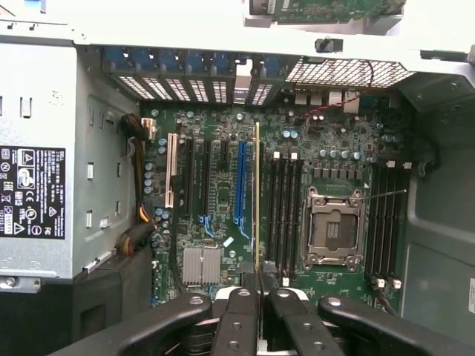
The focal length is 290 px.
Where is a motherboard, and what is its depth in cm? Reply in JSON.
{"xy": [274, 183], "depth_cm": 35.2}
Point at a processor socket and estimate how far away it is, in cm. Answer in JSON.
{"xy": [332, 219], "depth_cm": 35.6}
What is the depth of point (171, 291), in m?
0.36
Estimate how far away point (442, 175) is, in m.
0.31
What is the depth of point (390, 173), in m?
0.36
